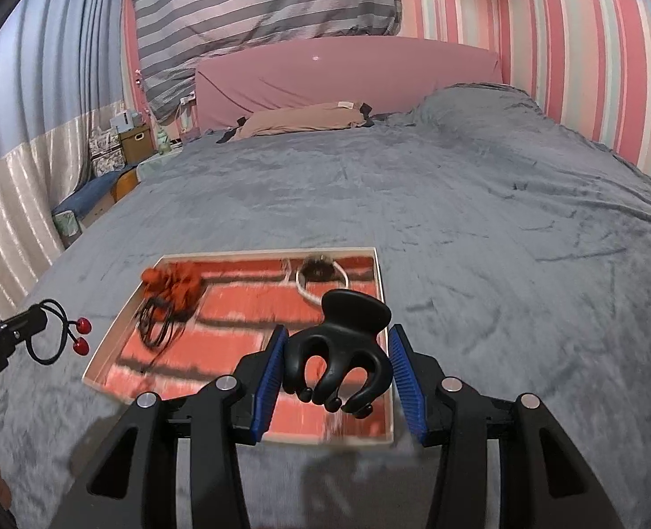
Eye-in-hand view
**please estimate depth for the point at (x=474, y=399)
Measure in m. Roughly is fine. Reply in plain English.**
Judging by eye, the point at (x=474, y=399) is 0.06 m from the camera.

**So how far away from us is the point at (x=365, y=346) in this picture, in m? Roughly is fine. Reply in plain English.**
The point at (x=365, y=346) is at a depth of 0.11 m.

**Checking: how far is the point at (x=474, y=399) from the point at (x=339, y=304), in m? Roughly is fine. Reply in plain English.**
The point at (x=474, y=399) and the point at (x=339, y=304) are 0.07 m apart.

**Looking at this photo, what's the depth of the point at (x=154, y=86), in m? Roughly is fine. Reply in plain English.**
In this image, the depth of the point at (x=154, y=86) is roughly 1.35 m.

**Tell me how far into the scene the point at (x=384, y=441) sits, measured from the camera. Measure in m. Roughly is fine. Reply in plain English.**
The estimated depth of the point at (x=384, y=441) from the camera is 0.16 m.

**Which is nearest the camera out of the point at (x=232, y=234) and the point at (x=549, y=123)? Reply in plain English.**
Depth-wise, of the point at (x=232, y=234) and the point at (x=549, y=123), the nearer is the point at (x=232, y=234).

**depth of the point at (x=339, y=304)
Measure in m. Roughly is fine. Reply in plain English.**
Measured from the camera, the point at (x=339, y=304) is 0.12 m away.

